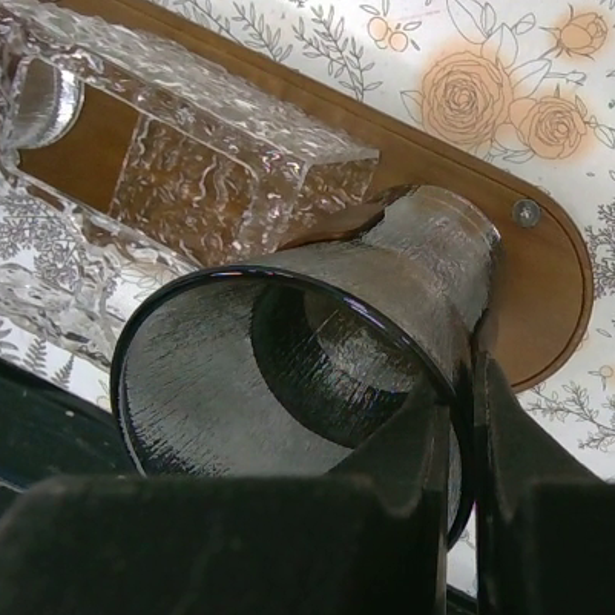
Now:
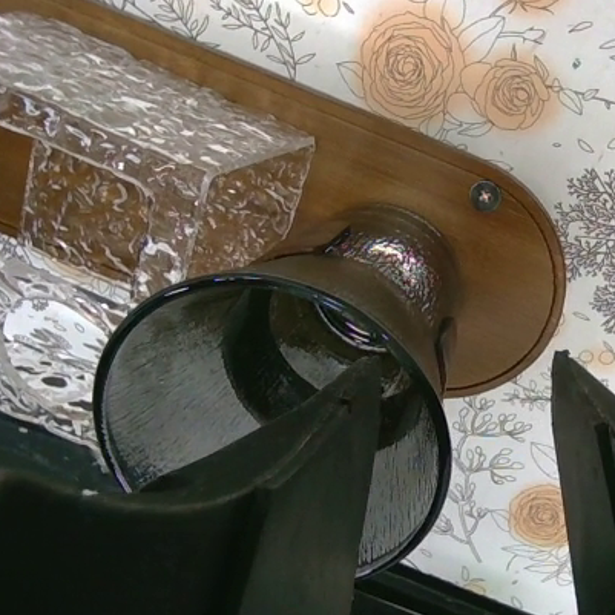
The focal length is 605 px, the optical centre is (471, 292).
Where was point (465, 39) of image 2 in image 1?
[515, 77]
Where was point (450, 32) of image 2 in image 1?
[502, 71]
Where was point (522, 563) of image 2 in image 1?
hidden
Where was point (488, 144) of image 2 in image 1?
[529, 170]
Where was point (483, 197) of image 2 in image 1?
[524, 213]
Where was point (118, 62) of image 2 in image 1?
[220, 74]
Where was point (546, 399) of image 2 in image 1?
[567, 411]
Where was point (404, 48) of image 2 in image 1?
[461, 82]
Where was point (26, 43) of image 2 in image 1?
[154, 52]
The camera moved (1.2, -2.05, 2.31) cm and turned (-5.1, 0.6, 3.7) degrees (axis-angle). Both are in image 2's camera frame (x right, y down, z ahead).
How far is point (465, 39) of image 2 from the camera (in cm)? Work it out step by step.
In image 1: (515, 77)
Lens distortion: small
Corrected for the turn = (515, 77) rotated by (5.1, -0.6, -3.7) degrees = (494, 12)
Shift in x = 494 - 465 = 29 px
Pixels from centre = 494 - 471 = 23 px
Depth = (focal length × move right - pixels from centre × move ahead) / shift = (605 × 1.2 - 23 × 2.31) / 29 = (726 - 53.13) / 29 = 672.87 / 29 = 23.2 cm
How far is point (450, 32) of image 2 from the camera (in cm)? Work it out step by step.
In image 1: (502, 71)
Lens distortion: small
Corrected for the turn = (502, 71) rotated by (5.1, -0.6, -3.7) degrees = (480, 6)
Shift in x = 480 - 450 = 30 px
Pixels from centre = 480 - 471 = 9 px
Depth = (focal length × move right - pixels from centre × move ahead) / shift = (605 × 1.2 - 9 × 2.31) / 30 = (726 - 20.79) / 30 = 705.21 / 30 = 23.5 cm
